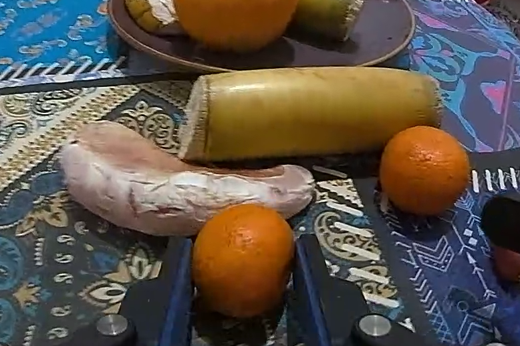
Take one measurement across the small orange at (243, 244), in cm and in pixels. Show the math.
Real span ~ 3.3 cm
Edge pixels: (234, 318), (249, 203)
Span in pixels = sqrt((249 - 234)**2 + (318 - 203)**2) = 116 px
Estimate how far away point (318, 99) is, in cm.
15.5
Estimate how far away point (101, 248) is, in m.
0.139
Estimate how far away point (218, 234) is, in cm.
10.9
